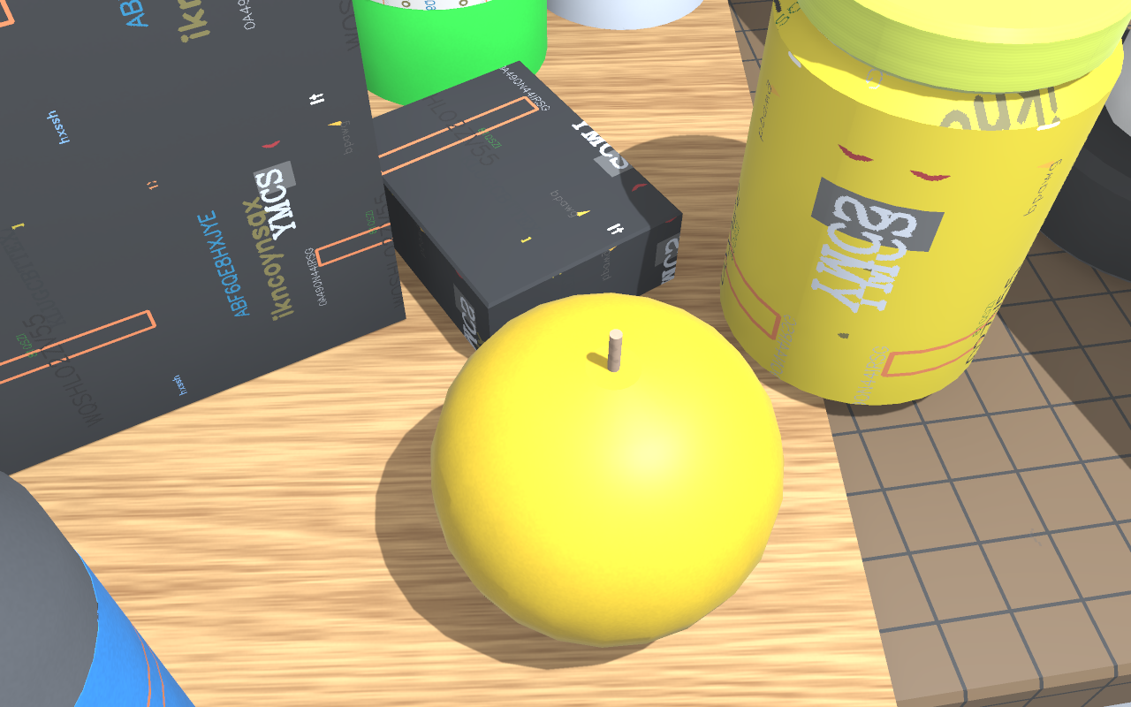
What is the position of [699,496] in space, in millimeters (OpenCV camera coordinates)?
(25, 27, 196)

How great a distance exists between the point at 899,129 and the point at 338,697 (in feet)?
0.570

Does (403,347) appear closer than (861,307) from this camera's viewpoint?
No

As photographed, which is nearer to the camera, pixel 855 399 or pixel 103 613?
pixel 103 613

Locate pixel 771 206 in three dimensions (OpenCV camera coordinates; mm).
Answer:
(50, -36, 250)

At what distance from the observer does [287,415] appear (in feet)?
0.924

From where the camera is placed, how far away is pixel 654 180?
343mm

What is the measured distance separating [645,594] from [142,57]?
5.75 inches

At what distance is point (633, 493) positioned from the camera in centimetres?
19.2

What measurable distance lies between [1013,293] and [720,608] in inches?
5.72

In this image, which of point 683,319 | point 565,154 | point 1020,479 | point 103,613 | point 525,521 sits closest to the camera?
point 103,613

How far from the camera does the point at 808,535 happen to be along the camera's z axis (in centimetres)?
26.0

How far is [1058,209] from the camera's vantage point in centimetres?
31.8

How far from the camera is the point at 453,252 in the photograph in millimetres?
281

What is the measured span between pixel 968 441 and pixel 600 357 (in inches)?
5.20

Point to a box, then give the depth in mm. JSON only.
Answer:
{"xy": [517, 202], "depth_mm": 294}

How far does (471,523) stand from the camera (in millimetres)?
204

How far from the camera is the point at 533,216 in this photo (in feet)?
0.952
